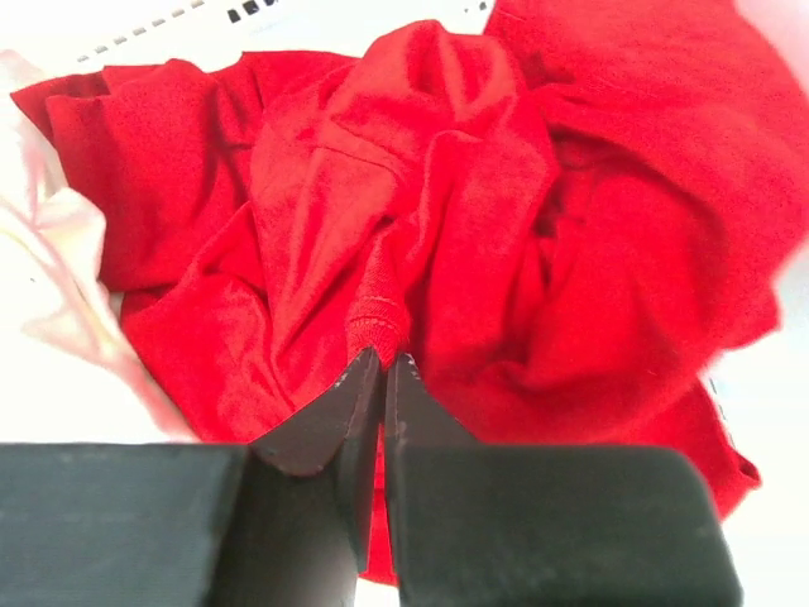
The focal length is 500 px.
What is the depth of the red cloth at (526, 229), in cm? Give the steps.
Actual size ≈ 25.1 cm
Endpoints: (63, 163), (779, 266)
Size in pixels = √((779 - 63)² + (266 - 163)²) = 723 px
Distance from the camera = focal length · actual size / size in pixels = 500 · 25.1 / 723 = 17.4 cm
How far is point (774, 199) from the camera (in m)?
0.13
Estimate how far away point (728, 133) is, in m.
0.14
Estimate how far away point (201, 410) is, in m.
0.21
